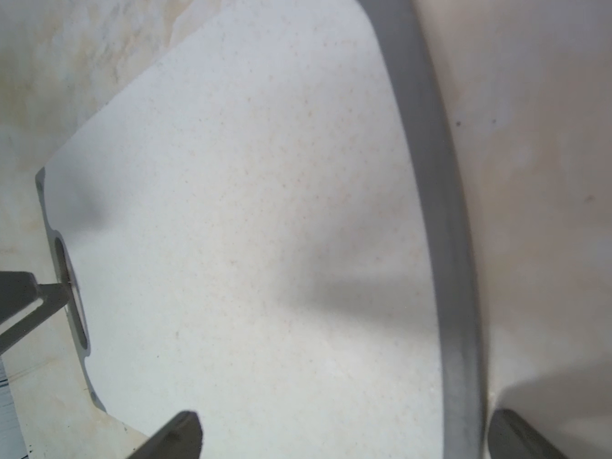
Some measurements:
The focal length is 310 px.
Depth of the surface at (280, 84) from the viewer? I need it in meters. 0.114 meters
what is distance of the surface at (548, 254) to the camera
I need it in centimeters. 7.0 centimeters
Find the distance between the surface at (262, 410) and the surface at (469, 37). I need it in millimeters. 162 millimeters
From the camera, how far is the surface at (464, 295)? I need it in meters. 0.084 meters
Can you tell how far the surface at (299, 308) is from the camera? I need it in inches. 5.0 inches
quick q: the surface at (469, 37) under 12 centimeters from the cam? yes
